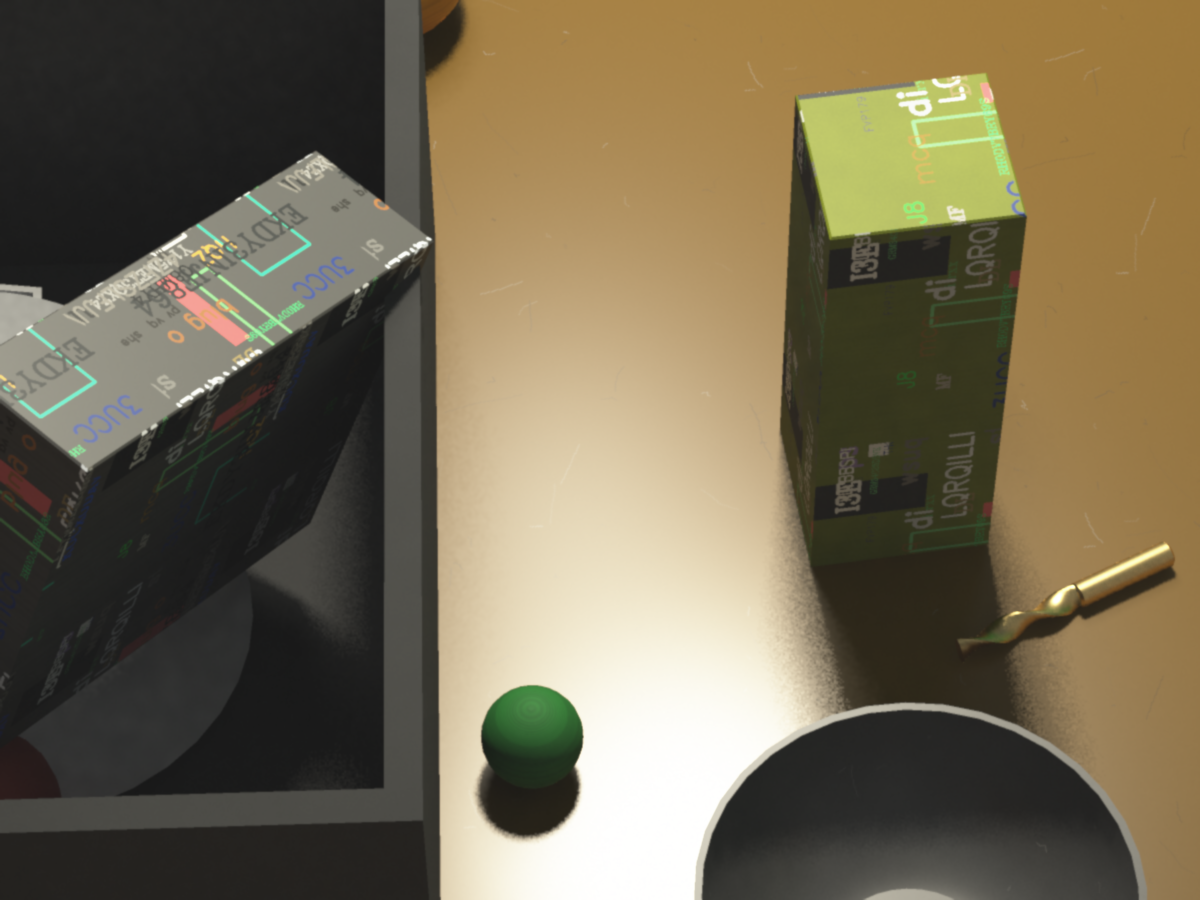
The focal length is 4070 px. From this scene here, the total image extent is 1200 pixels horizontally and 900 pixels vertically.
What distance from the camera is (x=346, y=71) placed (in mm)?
1645

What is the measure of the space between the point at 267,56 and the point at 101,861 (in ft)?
1.28

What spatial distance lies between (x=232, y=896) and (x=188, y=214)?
399mm

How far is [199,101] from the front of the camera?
1657 mm

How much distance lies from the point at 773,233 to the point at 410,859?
0.45 meters

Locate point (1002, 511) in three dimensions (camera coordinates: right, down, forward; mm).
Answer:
(164, 25, 1659)

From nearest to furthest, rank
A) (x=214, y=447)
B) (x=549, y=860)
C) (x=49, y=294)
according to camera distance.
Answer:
(x=214, y=447)
(x=549, y=860)
(x=49, y=294)

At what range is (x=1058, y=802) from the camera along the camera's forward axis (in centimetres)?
153.0

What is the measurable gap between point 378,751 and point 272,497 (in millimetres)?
112

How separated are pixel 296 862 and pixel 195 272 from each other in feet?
0.71

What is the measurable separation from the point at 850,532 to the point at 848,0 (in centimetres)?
31.1

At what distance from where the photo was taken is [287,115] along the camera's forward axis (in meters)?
1.67

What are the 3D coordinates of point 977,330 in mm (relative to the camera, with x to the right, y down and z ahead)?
(142, -45, 1534)

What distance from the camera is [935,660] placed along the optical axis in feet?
5.30

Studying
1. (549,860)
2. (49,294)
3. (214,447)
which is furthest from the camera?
(49,294)

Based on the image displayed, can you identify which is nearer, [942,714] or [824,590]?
[942,714]

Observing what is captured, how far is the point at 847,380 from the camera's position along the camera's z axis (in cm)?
154.6

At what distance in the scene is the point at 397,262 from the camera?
1.50m

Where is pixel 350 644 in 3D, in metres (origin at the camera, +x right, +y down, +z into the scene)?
(-0.099, 0.077, 1.618)

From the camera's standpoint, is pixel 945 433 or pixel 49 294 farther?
pixel 49 294

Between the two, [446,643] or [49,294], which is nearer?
[446,643]

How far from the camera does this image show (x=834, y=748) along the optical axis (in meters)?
1.54

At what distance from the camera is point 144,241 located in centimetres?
172.6
